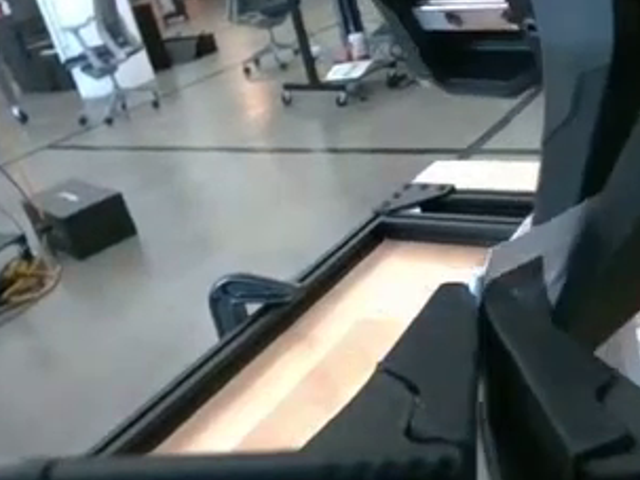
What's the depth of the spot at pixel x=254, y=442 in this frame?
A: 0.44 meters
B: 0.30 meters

A

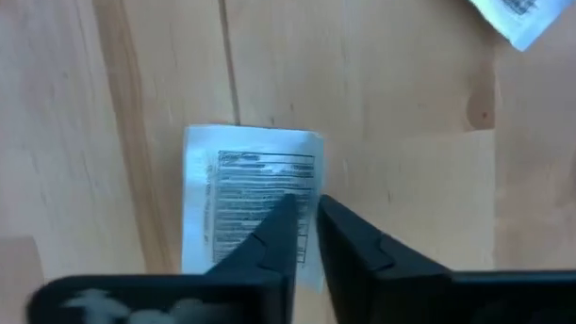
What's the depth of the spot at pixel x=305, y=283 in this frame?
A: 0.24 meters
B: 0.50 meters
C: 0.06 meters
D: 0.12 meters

D

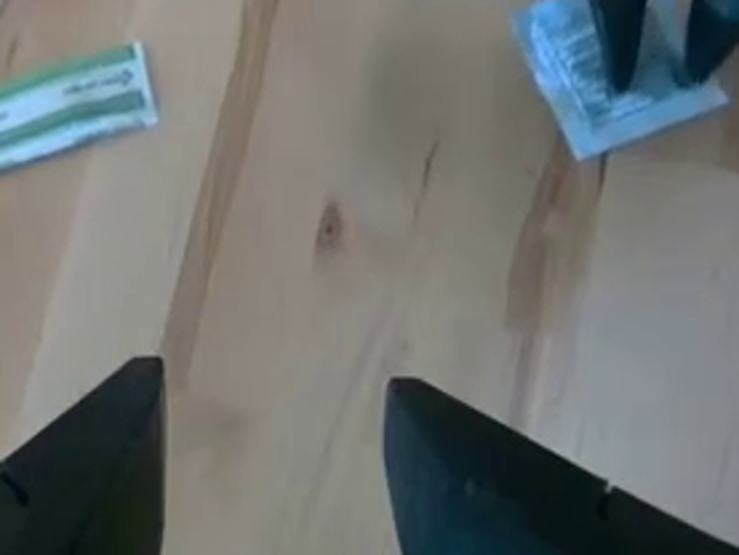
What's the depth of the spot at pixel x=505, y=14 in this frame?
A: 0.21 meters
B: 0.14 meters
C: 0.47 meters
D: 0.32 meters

D

